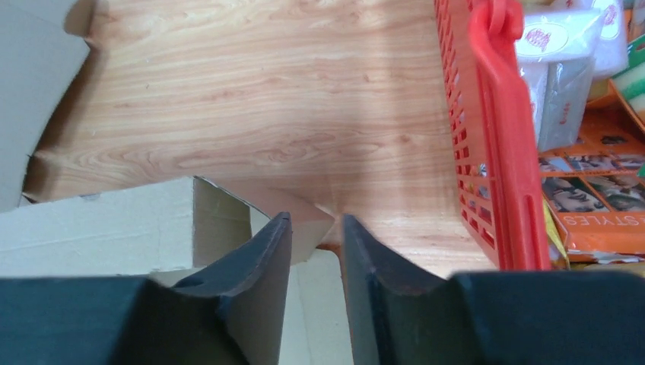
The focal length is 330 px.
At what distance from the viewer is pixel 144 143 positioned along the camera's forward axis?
429 mm

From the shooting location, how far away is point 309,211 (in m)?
0.35

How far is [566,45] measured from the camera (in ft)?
0.65

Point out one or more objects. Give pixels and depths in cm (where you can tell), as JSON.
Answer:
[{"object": "packets", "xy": [559, 106], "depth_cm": 23.3}, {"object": "red basket", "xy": [487, 137]}]

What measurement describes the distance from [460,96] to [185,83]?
334mm

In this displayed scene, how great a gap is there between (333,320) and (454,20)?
322mm

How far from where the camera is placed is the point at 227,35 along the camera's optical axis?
412mm

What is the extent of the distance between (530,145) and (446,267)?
0.871 ft

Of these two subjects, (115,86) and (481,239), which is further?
(115,86)

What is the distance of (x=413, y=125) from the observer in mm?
366

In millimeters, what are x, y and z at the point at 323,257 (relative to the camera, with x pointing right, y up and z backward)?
(5, -89, -379)

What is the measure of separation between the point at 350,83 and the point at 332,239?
18.4 centimetres

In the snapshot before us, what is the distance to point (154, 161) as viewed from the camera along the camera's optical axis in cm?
42.5

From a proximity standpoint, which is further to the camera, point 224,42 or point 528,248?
point 224,42

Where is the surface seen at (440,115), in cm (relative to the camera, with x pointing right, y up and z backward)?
(13.4, 7.3, -36.2)

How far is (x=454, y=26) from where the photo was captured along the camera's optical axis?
0.25 m

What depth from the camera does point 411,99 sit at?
1.205 ft
